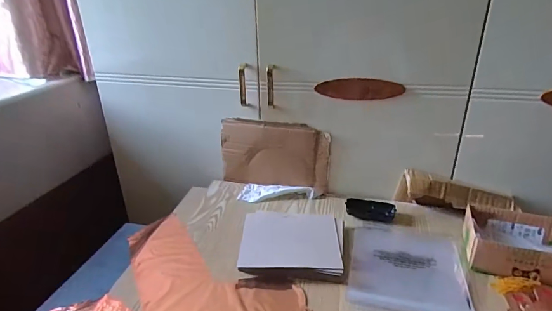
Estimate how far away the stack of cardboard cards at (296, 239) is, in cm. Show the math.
Edge pixels: (240, 243), (342, 245)
Physical span ~ 20.2 cm
Apparent span = sqrt((342 - 240)**2 + (245 - 243)**2) = 102 px
Focal length ~ 360 px
Distance from the camera = focal length * physical span / apparent span = 360 * 20.2 / 102 = 71.3 cm
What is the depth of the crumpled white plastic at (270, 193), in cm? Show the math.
Edge pixels: (239, 193), (314, 193)
Physical span ~ 18.6 cm
Apparent span = 314 - 239 = 75 px
Distance from the camera = focal length * physical span / apparent span = 360 * 18.6 / 75 = 89.3 cm
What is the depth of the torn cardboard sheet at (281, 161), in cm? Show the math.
Edge pixels: (221, 151), (329, 161)
Physical span ~ 27.0 cm
Apparent span = sqrt((329 - 221)**2 + (161 - 151)**2) = 108 px
Distance from the camera = focal length * physical span / apparent span = 360 * 27.0 / 108 = 90.0 cm
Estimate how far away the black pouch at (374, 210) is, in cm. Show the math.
Edge pixels: (345, 207), (395, 213)
Physical span ~ 11.4 cm
Apparent span = sqrt((395 - 345)**2 + (213 - 207)**2) = 50 px
Distance from the camera = focal length * physical span / apparent span = 360 * 11.4 / 50 = 82.1 cm
